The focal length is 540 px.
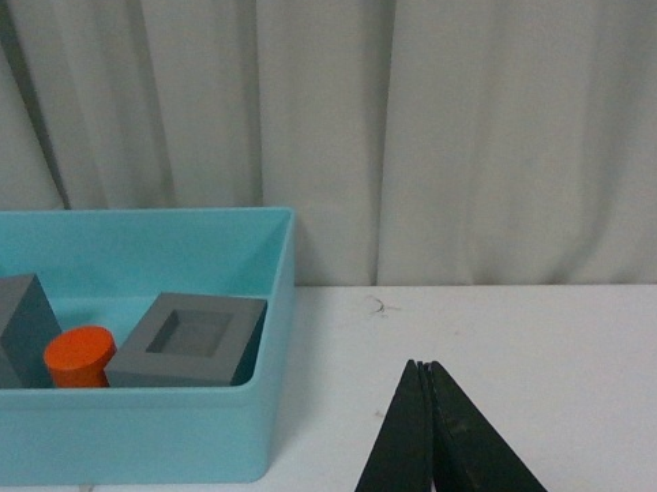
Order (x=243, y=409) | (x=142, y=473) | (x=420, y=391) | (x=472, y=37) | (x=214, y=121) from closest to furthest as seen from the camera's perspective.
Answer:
1. (x=420, y=391)
2. (x=243, y=409)
3. (x=142, y=473)
4. (x=472, y=37)
5. (x=214, y=121)

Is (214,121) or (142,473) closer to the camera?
(142,473)

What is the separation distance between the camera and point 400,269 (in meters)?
0.567

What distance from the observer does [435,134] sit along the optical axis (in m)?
0.470

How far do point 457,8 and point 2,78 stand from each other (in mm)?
385

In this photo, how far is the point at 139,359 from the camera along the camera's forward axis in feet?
1.242

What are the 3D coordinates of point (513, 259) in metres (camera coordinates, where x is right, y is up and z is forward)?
(0.194, -0.014, 0.559)

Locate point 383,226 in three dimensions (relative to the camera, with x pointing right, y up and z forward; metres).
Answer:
(0.055, 0.019, 0.535)

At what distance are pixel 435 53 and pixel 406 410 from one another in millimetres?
397

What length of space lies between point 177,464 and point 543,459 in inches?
10.30

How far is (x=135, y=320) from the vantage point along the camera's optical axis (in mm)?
546

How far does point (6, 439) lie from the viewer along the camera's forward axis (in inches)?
14.10

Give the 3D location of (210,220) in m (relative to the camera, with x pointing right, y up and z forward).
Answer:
(-0.112, 0.025, 0.526)

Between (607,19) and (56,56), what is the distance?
0.460 m

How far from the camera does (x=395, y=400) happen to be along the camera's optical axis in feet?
0.280

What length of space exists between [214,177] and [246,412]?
0.250 metres

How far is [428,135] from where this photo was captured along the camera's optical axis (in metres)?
0.470

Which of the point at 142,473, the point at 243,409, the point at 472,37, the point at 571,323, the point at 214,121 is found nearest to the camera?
the point at 243,409

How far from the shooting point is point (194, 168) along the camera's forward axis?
510 millimetres

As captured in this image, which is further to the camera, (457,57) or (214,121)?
(214,121)

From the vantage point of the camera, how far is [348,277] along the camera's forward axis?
579mm

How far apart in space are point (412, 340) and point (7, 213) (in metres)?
0.407

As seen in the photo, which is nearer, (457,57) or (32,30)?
(457,57)
